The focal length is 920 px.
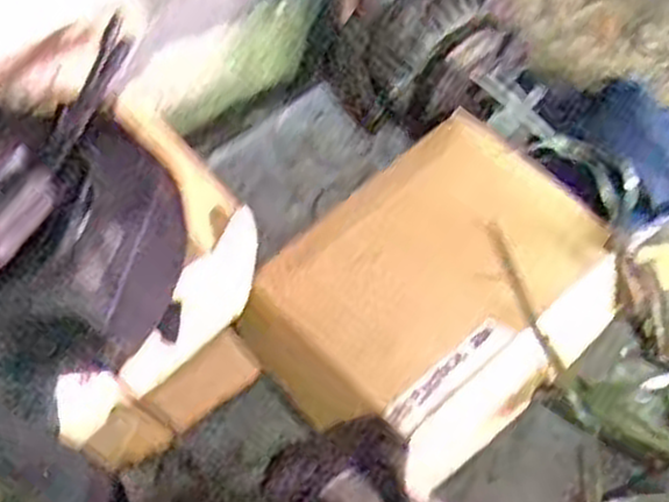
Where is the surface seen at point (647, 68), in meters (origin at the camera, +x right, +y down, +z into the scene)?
(0.350, -0.204, 1.027)

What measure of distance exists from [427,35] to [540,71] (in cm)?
18.9

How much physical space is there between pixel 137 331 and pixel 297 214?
263 mm

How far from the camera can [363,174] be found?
0.93 m

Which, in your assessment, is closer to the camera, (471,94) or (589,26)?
(471,94)

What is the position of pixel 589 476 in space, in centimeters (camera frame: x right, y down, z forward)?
(22.2, 19.7, 79.9)

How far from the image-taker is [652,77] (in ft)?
3.37

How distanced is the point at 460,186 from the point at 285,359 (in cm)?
21.3

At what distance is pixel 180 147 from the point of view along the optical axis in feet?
2.64

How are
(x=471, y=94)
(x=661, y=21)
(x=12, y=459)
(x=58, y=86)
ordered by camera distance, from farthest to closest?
(x=661, y=21) > (x=471, y=94) > (x=58, y=86) > (x=12, y=459)

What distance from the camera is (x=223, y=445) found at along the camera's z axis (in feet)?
2.57

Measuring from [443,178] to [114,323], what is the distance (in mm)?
315

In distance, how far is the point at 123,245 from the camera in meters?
0.66

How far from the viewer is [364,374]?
2.475ft

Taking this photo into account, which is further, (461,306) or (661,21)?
(661,21)

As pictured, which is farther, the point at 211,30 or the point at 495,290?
the point at 211,30

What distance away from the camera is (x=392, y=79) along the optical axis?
893mm

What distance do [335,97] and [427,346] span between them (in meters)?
0.32

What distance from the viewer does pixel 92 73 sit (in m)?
0.78

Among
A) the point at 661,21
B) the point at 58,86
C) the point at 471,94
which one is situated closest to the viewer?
the point at 58,86

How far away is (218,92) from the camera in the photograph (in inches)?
38.22

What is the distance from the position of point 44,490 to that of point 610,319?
0.51 meters

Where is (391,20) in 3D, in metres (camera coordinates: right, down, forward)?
(0.053, -0.214, 0.858)
